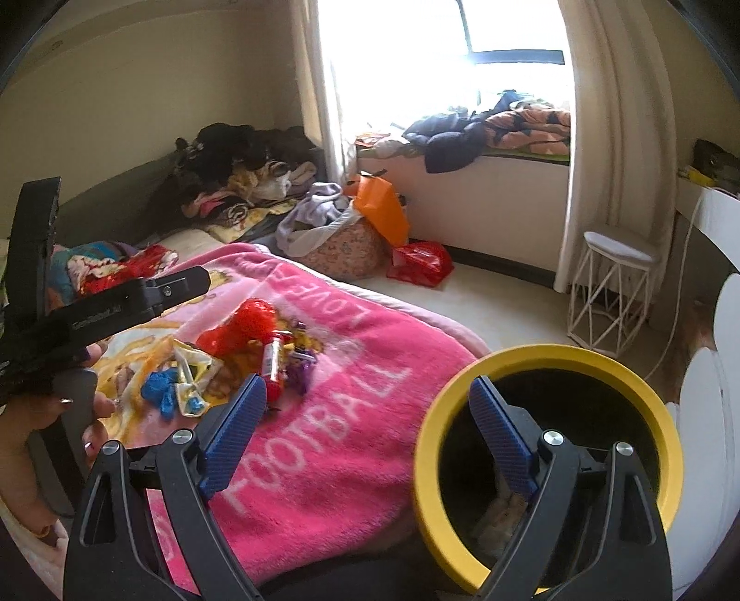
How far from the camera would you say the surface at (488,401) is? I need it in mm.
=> 101
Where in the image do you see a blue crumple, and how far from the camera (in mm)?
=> (159,389), 268 millimeters
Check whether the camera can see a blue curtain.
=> no
